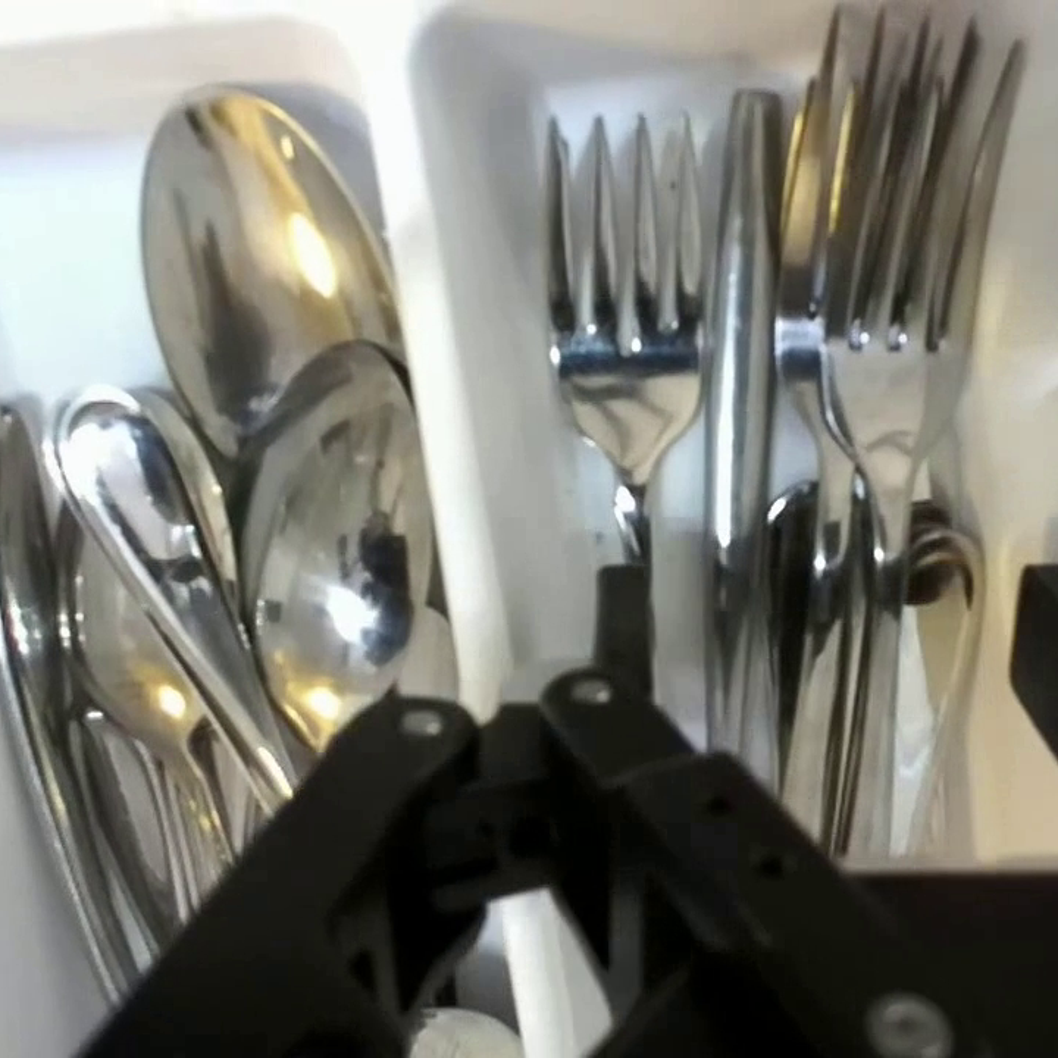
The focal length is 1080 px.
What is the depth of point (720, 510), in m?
0.193
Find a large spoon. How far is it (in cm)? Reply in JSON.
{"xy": [340, 519], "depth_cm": 18.7}
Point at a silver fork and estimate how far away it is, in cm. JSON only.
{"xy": [626, 318], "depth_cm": 18.5}
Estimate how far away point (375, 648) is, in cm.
18.9
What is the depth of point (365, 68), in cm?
14.2
